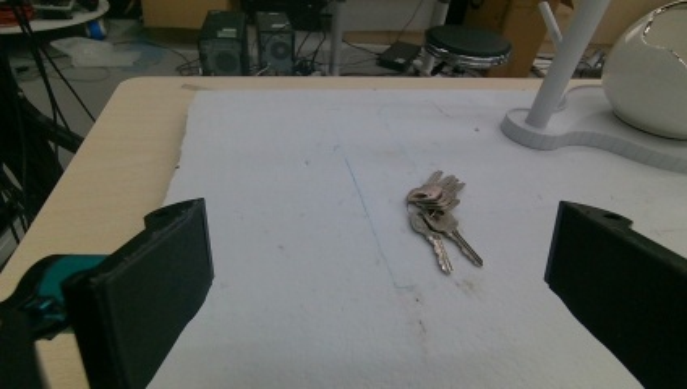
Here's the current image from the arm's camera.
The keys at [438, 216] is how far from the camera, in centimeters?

24.6 centimeters

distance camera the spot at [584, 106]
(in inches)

15.3 inches

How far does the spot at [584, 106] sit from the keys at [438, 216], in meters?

0.272 meters

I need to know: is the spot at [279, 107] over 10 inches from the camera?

yes

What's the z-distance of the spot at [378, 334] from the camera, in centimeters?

17.9 centimeters

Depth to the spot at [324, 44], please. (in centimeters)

243.8 centimeters

